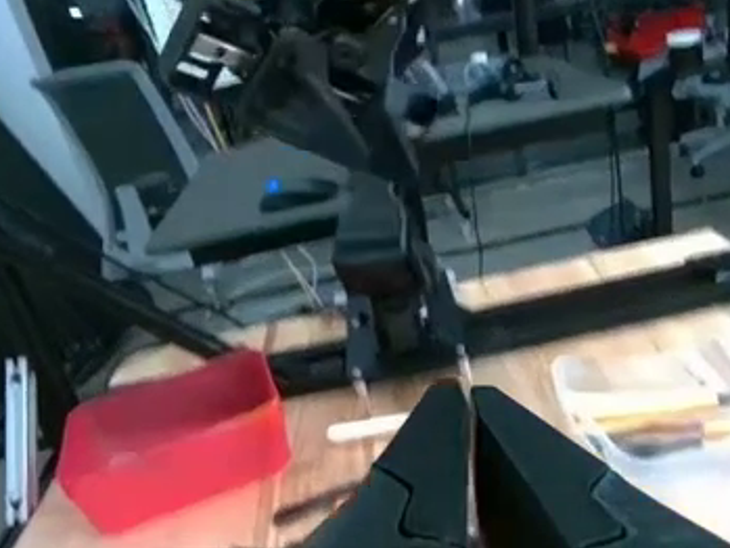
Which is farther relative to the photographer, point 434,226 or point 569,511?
point 434,226

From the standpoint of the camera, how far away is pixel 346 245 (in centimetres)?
63.9

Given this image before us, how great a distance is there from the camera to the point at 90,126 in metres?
2.18

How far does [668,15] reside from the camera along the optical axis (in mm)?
2391

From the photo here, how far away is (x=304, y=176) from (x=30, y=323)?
0.58 meters

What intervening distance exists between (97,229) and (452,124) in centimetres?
259.6

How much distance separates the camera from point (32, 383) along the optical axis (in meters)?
0.68

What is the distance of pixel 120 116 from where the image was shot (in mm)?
2105

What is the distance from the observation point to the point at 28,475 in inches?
25.46

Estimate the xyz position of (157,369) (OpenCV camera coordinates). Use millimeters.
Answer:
(-240, 111, 806)

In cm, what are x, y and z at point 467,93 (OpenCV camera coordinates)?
(17.3, -30.1, 112.6)

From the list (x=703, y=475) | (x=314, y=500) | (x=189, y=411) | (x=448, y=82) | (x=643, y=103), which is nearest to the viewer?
(x=703, y=475)

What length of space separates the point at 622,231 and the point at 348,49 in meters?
2.62

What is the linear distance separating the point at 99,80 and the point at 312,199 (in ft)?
4.15

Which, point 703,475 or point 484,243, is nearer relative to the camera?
point 703,475

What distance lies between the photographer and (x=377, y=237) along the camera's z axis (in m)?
0.63

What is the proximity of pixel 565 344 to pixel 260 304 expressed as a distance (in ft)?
7.63

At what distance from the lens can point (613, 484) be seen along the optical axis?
2.68 inches

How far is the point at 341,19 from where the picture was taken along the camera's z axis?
40.9 centimetres

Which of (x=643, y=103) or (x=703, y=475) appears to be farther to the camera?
(x=643, y=103)

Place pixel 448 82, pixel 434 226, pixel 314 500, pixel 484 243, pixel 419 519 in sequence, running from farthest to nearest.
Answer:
pixel 434 226, pixel 484 243, pixel 448 82, pixel 314 500, pixel 419 519

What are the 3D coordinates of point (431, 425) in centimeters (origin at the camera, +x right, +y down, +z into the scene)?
(0.9, 1.9, 8.5)

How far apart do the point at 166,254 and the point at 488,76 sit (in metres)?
0.62
